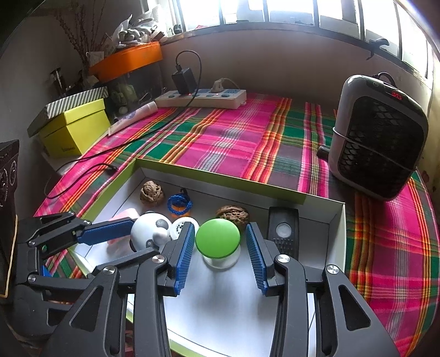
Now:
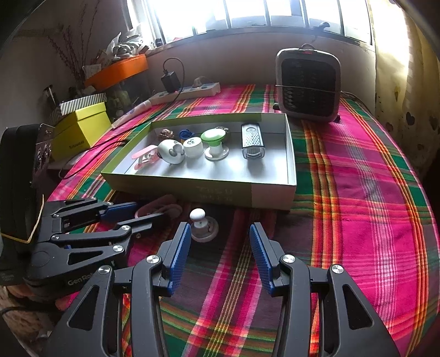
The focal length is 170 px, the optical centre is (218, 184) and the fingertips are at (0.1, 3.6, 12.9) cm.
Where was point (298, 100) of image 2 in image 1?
[361, 167]
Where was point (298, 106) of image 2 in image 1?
[358, 174]
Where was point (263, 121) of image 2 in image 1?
[305, 205]
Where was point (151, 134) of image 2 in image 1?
[136, 177]
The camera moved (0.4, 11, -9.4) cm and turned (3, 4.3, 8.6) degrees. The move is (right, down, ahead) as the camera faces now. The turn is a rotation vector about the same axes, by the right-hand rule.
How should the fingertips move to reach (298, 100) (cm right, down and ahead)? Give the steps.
Match in image 1: (361, 167)
Lens distortion: too large to triangulate
Depth by eye ≈ 24.1 cm
Right of the camera ≈ 13.7 cm
Down from the camera ≈ -14.4 cm
Offset = (right, down, depth) − fingertips = (13.7, -14.4, 24.1) − (0.1, 3.6, 12.9) = (13.6, -18.0, 11.2) cm
If I closed now, would that point be between the fingertips? no
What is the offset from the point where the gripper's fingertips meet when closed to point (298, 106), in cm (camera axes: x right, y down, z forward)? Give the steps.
Match in image 1: (358, 174)
Lens distortion: too large to triangulate
Depth by eye ≈ 24.9 cm
Right of the camera ≈ 13.9 cm
Down from the camera ≈ -13.6 cm
Offset = (right, down, depth) − fingertips = (13.9, -13.6, 24.9) − (0.1, 3.6, 12.9) = (13.8, -17.2, 12.0) cm
If I closed now, would that point be between the fingertips? no
